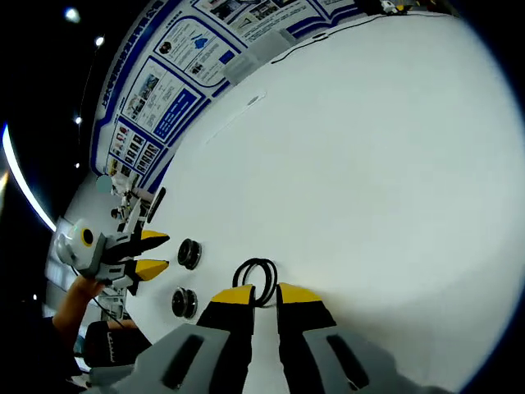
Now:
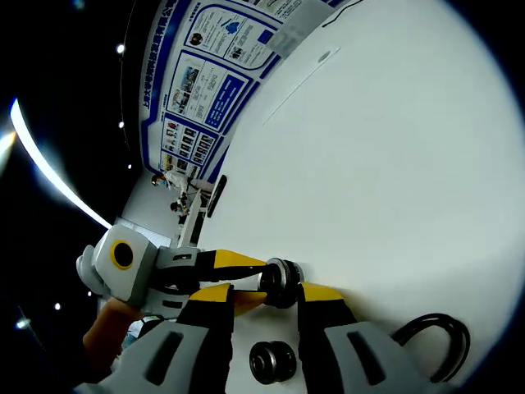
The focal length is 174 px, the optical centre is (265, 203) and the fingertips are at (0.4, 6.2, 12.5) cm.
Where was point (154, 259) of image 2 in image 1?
[104, 243]
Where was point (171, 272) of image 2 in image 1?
[116, 250]
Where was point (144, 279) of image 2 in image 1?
[99, 255]
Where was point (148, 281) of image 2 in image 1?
[101, 258]
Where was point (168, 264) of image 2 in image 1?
[113, 244]
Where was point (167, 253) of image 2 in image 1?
[112, 238]
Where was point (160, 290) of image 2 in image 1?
[108, 264]
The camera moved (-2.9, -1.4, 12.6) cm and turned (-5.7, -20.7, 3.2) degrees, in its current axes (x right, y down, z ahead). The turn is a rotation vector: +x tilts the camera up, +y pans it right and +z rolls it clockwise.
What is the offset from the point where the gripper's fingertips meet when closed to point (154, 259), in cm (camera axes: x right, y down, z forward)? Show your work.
Same point in image 1: (104, 243)
Lens distortion: too large to triangulate
Depth ≈ 15.8 cm
Right of the camera ≈ -12.4 cm
Down from the camera ≈ 6.2 cm
From the fingertips = (right, down, depth) - fingertips = (-12.4, 6.2, 15.8) - (0.4, 6.2, 12.5) = (-12.8, 0.0, 3.3) cm
Between the fingers? no
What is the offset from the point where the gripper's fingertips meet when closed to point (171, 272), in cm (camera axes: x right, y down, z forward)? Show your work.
Same point in image 1: (116, 250)
Lens distortion: too large to triangulate
Depth ≈ 15.4 cm
Right of the camera ≈ -9.9 cm
Down from the camera ≈ 7.3 cm
From the fingertips = (right, down, depth) - fingertips = (-9.9, 7.3, 15.4) - (0.4, 6.2, 12.5) = (-10.3, 1.1, 2.9) cm
Between the fingers? no
